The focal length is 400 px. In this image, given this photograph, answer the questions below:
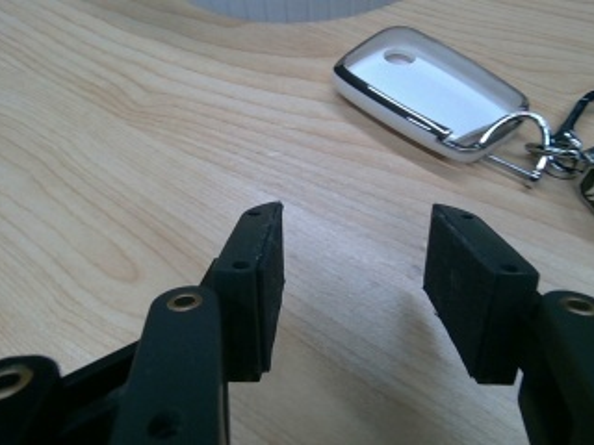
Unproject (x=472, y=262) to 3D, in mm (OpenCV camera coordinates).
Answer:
(34, 8, 76)

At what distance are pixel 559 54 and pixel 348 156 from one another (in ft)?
0.357

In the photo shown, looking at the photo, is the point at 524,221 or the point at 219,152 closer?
the point at 524,221

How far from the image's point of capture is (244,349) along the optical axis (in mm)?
77

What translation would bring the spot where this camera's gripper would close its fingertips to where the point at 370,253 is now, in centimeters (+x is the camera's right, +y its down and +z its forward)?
(0.7, 0.3, 1.5)

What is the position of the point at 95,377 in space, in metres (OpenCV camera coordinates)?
(-0.032, 0.025, 0.066)

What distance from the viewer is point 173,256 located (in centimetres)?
13.3

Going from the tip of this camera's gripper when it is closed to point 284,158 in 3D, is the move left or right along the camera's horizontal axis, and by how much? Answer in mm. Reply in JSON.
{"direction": "left", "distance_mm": 20}

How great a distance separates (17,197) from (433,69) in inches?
6.27

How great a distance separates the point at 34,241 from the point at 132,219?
0.033m

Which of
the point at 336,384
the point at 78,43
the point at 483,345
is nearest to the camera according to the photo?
the point at 483,345

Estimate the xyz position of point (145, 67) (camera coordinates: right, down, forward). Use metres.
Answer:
(-0.068, -0.070, 0.186)

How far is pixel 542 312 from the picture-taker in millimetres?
64

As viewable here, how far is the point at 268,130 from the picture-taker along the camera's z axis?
15.8 centimetres

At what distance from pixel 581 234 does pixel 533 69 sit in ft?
0.264

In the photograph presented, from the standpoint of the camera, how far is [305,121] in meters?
0.159

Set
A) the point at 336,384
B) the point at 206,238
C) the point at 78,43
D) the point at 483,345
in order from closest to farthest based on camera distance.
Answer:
the point at 483,345 < the point at 336,384 < the point at 206,238 < the point at 78,43

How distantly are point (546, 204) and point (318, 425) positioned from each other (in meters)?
0.100

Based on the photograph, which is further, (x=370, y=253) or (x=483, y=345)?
(x=370, y=253)

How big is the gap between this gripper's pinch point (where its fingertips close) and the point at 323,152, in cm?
5.0

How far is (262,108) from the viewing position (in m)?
0.165

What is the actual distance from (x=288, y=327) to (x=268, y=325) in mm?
40

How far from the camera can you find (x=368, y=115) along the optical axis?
0.158 m

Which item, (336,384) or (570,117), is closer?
(336,384)

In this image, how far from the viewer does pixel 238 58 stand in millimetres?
184

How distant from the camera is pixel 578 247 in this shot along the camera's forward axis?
0.120m

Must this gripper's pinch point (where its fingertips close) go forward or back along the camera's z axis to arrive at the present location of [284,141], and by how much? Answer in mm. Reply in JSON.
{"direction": "forward", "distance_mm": 42}
